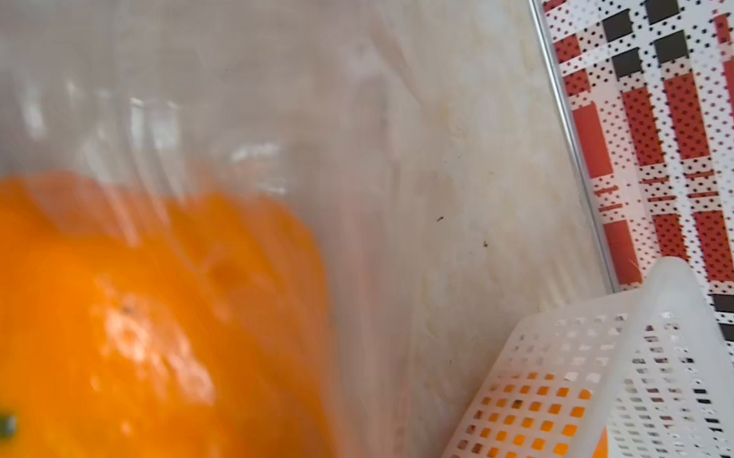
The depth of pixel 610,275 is 0.445 m.
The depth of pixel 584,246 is 0.402 m.
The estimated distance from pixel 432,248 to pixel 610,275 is 0.250 m.
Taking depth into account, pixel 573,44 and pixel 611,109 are 0.066 m apart.
